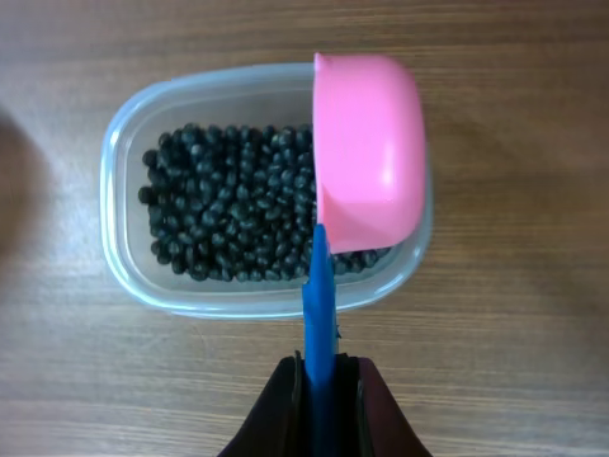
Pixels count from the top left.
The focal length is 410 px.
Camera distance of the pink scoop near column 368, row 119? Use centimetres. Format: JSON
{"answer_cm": 12.8}
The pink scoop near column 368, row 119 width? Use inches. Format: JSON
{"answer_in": 1.4}
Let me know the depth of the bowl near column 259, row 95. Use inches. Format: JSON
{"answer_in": 8.3}
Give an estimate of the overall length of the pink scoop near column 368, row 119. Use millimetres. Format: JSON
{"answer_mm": 66}
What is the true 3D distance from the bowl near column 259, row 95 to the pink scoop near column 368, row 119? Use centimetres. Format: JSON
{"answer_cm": 10.2}
